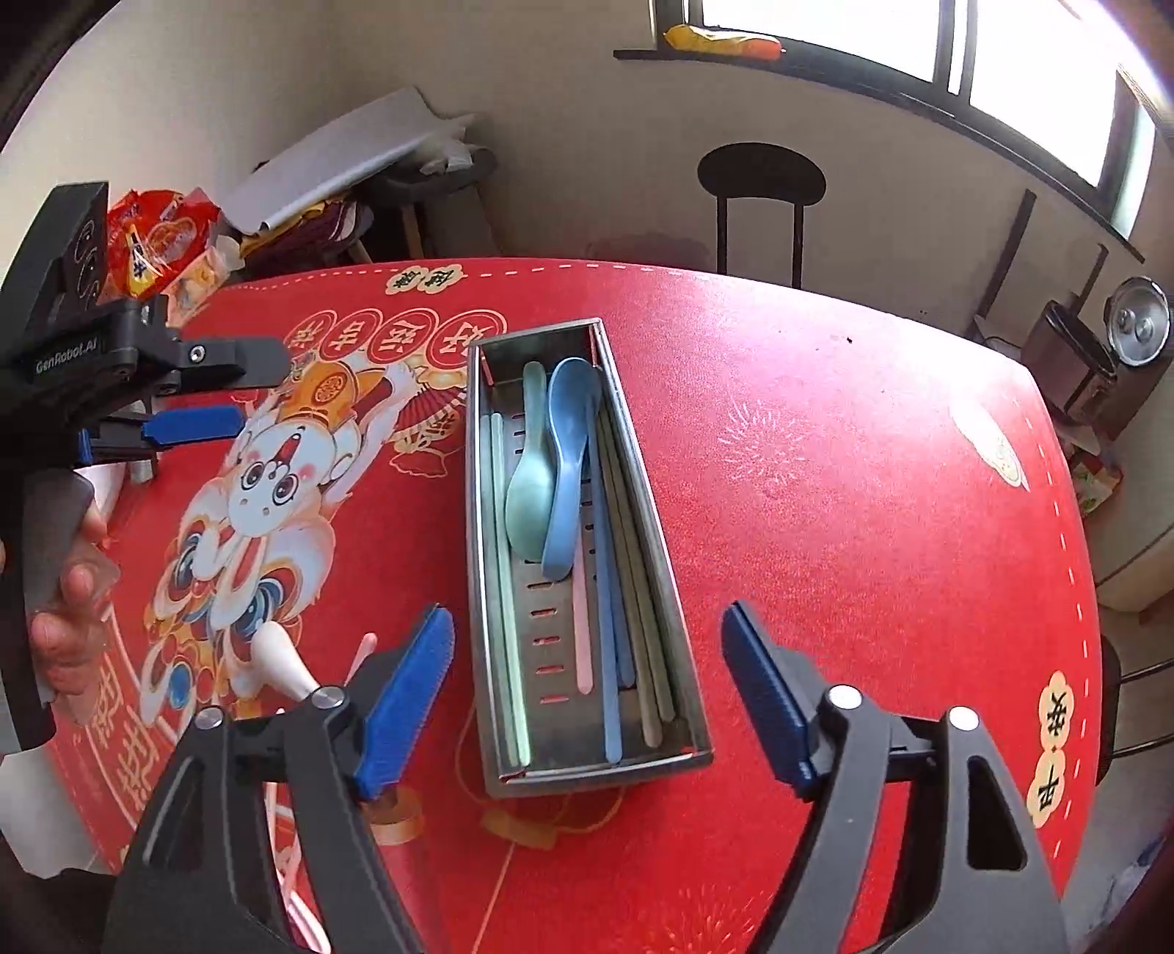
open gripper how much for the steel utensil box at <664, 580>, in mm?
97 mm
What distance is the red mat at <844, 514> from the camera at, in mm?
About 257 mm from the camera.
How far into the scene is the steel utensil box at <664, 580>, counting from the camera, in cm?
The depth is 20.6 cm.
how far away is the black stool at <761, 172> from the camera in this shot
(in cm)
Approximately 62.6 cm.
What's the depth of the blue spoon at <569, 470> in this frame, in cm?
The camera is 26.5 cm from the blue spoon at <569, 470>.
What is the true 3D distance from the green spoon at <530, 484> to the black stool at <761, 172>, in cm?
Roughly 76.2 cm.
